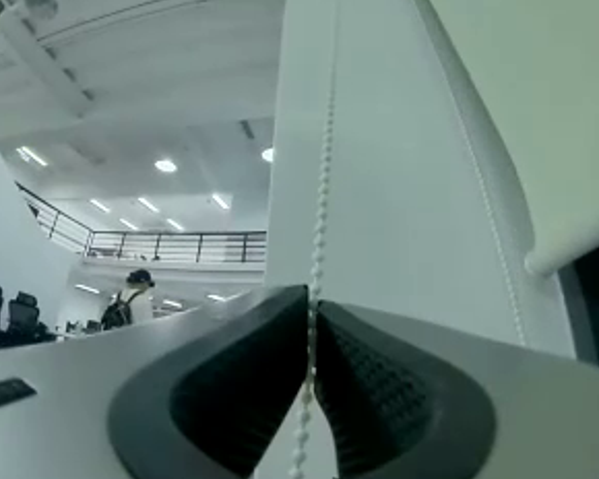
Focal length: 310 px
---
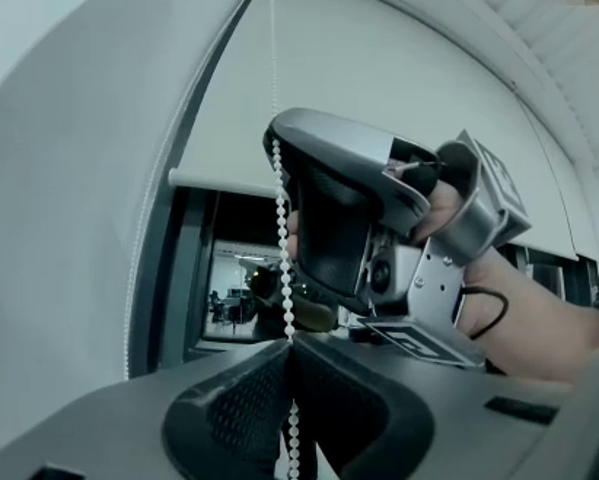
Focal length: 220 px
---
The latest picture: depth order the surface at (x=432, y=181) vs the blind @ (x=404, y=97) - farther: blind @ (x=404, y=97)
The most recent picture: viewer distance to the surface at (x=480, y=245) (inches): 4
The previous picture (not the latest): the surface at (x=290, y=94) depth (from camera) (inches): 13
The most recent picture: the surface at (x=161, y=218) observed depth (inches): 10
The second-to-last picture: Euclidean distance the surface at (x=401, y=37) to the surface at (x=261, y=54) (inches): 59
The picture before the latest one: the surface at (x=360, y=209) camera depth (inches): 11
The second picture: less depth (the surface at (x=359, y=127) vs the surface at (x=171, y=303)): surface at (x=359, y=127)
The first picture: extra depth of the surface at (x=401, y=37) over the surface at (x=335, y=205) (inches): 2
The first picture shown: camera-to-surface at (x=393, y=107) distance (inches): 12
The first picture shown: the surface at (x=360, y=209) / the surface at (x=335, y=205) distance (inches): 1
